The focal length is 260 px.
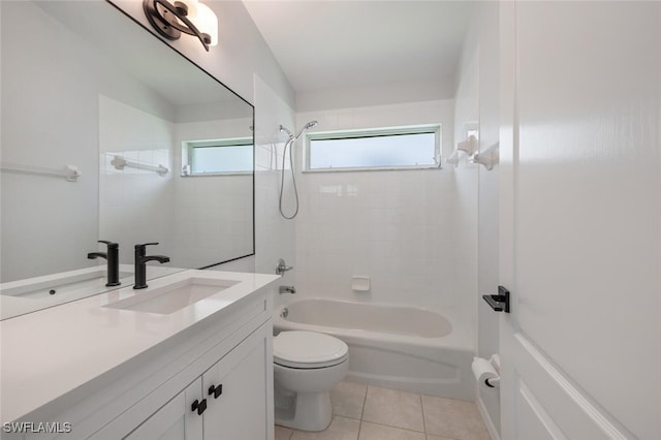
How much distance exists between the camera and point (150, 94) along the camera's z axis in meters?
1.17

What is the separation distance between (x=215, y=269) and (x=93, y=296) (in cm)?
66

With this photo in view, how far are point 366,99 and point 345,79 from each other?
27 centimetres

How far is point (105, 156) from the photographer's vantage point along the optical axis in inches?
37.9

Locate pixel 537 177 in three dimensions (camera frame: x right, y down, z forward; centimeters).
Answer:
(50, -10, 62)

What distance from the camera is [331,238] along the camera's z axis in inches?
103

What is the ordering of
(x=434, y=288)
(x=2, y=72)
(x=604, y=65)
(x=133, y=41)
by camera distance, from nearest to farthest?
(x=604, y=65) < (x=2, y=72) < (x=133, y=41) < (x=434, y=288)

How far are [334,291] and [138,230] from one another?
184 centimetres

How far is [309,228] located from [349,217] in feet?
1.43

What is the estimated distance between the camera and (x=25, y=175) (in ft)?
2.44

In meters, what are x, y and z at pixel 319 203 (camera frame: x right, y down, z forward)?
(-0.11, -0.16, 2.63)

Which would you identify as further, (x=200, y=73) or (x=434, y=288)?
(x=434, y=288)

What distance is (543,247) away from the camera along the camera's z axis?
1.93ft

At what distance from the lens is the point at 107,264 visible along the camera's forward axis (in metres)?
0.96

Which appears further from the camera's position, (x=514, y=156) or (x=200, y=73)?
(x=200, y=73)

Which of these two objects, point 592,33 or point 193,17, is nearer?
point 592,33

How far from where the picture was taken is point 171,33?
123 centimetres

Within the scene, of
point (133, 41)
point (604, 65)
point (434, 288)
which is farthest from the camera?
point (434, 288)

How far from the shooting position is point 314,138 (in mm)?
2688

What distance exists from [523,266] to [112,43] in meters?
1.61

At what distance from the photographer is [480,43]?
58.8 inches

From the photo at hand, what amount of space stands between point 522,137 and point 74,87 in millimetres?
1406

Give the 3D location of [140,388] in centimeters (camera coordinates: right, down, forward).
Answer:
(-41, 36, 56)
